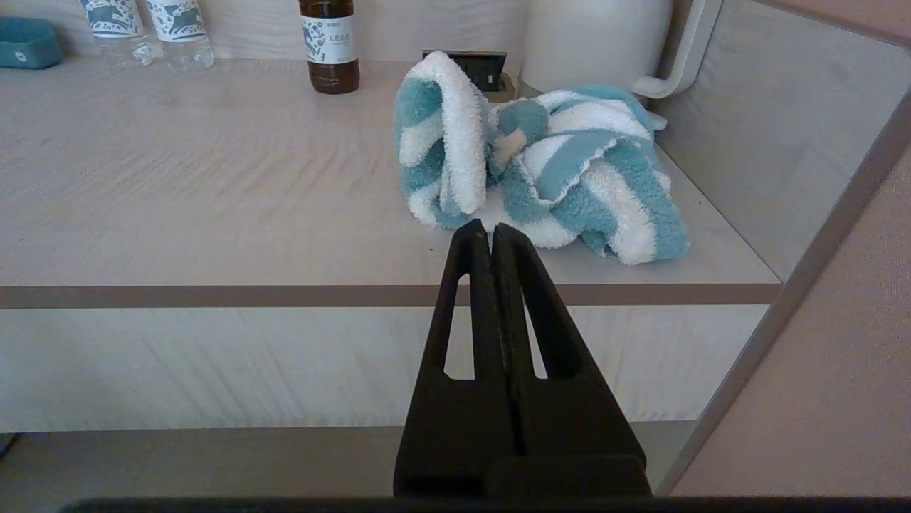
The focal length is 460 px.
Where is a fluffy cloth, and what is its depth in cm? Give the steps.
Location: (539, 164)
Endpoints: (394, 130), (669, 185)
Size in the image = sqrt((669 - 394)^2 + (185 - 130)^2) = 280 px
Physical size: about 20.5 cm
Distance = focal length * physical size / size in the image = 460 * 20.5 / 280 = 33.7 cm
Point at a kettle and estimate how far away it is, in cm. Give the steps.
Location: (593, 38)
Endpoints: (525, 49), (705, 49)
Size in the image = 705 - 525 = 180 px
Physical size: about 17.0 cm
Distance = focal length * physical size / size in the image = 460 * 17.0 / 180 = 43.4 cm
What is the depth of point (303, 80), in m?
0.64
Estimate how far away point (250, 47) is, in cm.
70.0
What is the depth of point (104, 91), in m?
0.59
